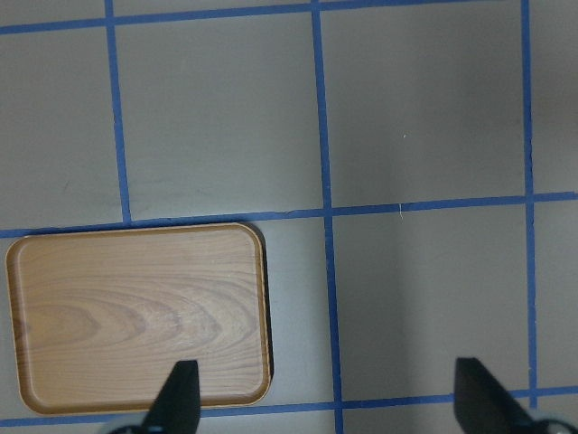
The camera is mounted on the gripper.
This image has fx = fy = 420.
the wooden tray observed depth - 20 in
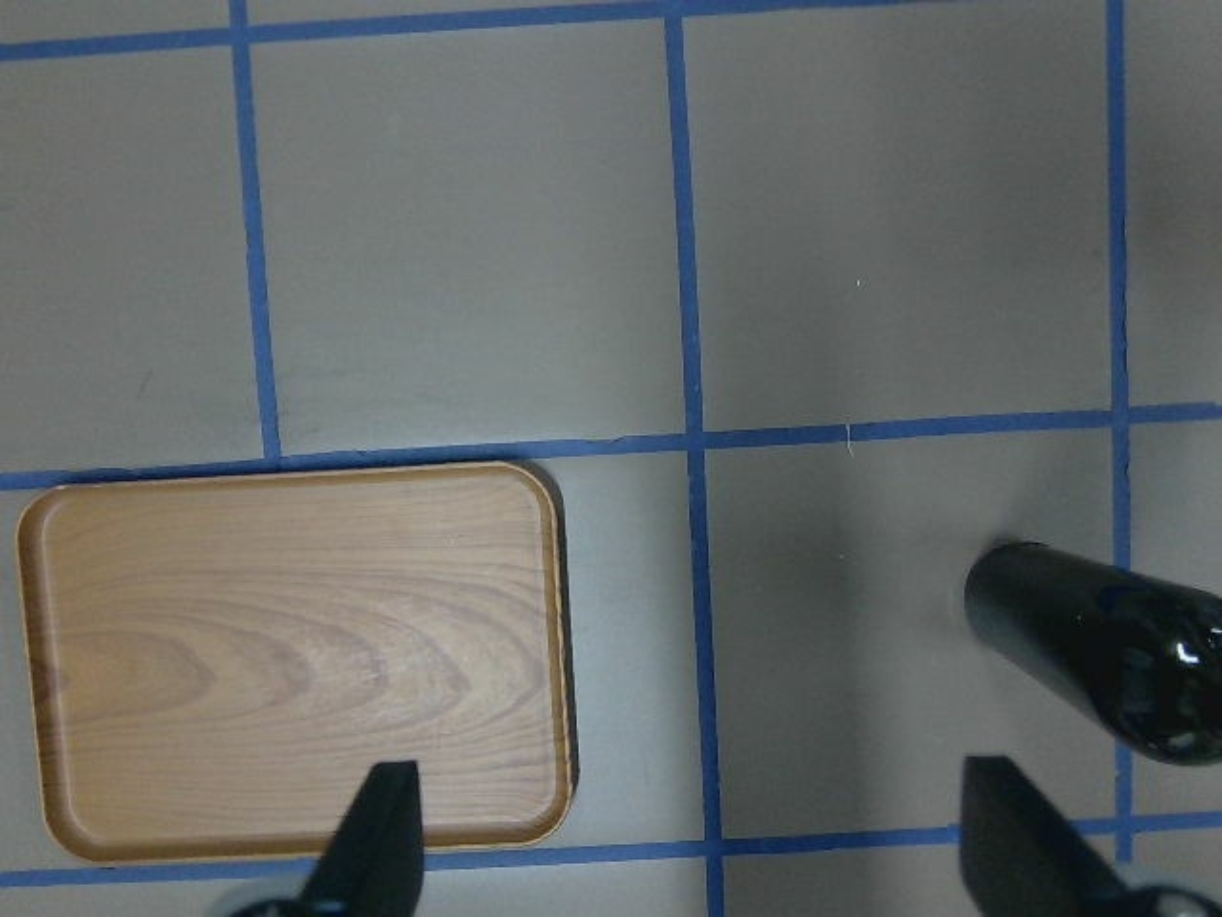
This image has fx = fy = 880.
the wooden tray observed depth - 20 in
